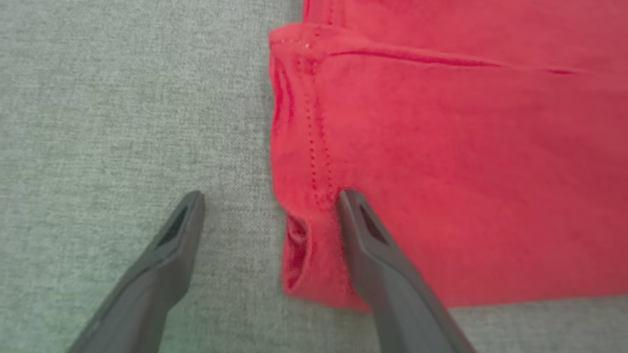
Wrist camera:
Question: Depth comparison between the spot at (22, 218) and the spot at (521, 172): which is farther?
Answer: spot at (521, 172)

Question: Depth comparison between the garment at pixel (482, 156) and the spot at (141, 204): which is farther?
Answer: garment at pixel (482, 156)

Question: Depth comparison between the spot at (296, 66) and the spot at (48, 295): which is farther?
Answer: spot at (296, 66)

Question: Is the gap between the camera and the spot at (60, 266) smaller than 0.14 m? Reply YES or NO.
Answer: YES.

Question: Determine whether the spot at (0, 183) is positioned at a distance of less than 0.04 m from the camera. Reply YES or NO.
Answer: NO.

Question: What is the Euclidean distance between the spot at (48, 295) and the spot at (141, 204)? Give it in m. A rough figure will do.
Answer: 0.04

